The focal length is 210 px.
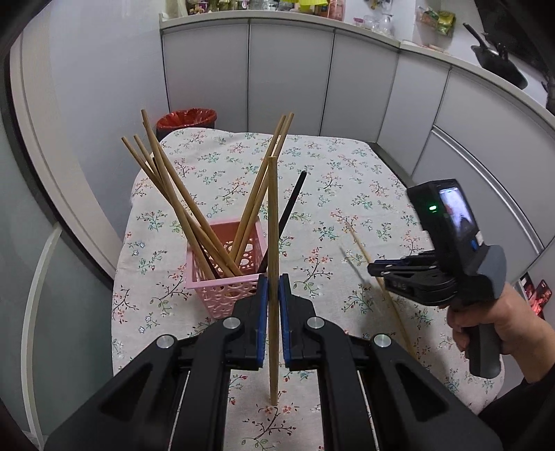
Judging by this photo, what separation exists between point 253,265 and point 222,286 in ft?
0.26

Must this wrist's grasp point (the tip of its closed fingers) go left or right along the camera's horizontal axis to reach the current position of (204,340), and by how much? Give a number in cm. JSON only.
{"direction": "left", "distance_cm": 2.5}

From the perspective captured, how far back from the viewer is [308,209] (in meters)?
0.38

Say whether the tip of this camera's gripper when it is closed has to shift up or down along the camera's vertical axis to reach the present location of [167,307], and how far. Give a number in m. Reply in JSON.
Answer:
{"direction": "down", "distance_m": 0.068}

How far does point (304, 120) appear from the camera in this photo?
102.0 cm

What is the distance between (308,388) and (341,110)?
3.923 feet

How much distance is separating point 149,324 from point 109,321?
113 millimetres

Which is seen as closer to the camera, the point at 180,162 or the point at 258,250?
the point at 258,250

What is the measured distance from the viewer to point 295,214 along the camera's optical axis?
0.37 meters

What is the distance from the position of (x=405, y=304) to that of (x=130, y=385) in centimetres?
32.9

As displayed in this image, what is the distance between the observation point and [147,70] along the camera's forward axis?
0.54m

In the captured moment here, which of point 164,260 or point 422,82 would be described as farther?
point 422,82

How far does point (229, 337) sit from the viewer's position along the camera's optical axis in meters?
0.07

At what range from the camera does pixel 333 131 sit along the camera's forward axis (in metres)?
1.09

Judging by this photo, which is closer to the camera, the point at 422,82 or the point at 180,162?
the point at 180,162

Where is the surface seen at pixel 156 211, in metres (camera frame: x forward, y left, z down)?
(0.341, 0.208, -0.032)

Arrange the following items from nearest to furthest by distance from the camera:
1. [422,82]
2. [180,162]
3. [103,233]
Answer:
[103,233], [180,162], [422,82]

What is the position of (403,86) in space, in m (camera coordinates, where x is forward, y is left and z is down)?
(0.785, -0.688, -0.757)

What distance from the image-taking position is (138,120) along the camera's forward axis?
0.56 metres

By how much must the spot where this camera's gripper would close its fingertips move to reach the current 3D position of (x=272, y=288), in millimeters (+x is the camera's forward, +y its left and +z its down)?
(-15, 0, -2)

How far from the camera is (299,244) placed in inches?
12.90

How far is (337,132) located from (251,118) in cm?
49.3

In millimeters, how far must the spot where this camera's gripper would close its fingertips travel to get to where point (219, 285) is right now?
63

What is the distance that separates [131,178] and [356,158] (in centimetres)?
66.8

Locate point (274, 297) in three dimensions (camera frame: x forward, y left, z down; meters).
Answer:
(0.116, -0.001, 0.038)

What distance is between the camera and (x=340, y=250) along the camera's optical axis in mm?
324

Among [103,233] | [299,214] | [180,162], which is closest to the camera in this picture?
[103,233]
